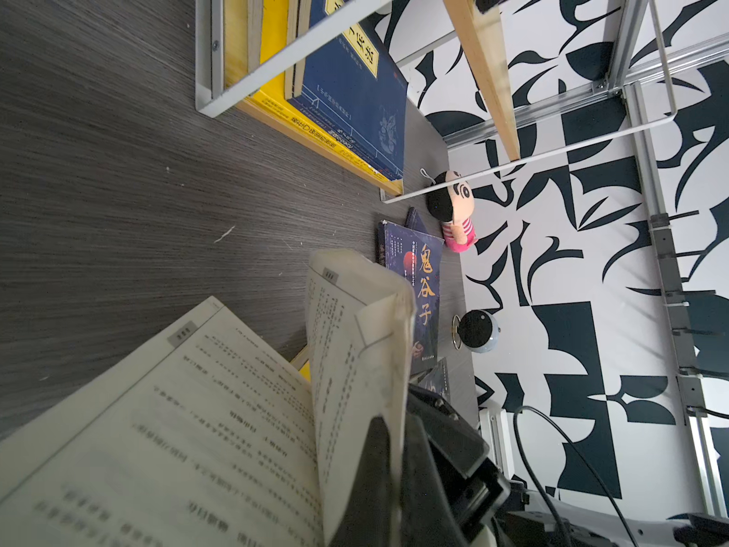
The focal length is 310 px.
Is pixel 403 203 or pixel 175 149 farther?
pixel 403 203

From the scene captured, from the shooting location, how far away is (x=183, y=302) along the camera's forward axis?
22.7cm

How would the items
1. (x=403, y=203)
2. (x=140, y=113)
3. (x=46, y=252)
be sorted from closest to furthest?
1. (x=46, y=252)
2. (x=140, y=113)
3. (x=403, y=203)

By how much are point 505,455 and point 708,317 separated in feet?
1.72

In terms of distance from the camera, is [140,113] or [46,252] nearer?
[46,252]

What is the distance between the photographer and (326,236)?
1.197 ft

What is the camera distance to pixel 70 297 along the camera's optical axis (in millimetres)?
182

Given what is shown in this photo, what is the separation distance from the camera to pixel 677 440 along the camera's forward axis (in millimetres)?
609

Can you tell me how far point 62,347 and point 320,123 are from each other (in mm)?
234

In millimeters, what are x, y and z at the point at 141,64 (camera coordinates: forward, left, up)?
(222, 152, 135)

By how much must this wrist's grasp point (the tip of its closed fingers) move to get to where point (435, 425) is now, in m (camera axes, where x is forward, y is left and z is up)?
(0.075, -0.032, -0.032)

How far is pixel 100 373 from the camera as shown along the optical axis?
7.47 inches

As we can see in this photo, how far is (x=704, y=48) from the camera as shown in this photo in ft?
1.85

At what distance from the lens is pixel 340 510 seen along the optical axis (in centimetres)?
10.2

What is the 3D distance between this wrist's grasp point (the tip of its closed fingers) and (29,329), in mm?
190

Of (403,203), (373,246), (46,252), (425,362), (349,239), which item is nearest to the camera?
(46,252)

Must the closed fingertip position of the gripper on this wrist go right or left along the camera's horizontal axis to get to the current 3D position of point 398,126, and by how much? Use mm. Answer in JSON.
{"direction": "right", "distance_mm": 39}

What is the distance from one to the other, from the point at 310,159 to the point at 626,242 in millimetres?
745

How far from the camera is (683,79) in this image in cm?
60.3

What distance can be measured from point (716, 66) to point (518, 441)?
90.9cm

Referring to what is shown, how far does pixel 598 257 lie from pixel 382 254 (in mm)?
598

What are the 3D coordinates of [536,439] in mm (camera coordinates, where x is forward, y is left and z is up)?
(770, -451, -402)

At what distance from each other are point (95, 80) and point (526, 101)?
0.86 metres

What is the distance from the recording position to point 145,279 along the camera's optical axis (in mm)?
211

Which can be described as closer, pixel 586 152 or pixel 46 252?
pixel 46 252

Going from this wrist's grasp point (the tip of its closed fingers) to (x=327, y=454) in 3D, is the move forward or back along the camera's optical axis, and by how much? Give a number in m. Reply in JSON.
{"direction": "forward", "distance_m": 0.019}

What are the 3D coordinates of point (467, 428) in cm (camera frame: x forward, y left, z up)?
(18.3, -6.3, -8.7)
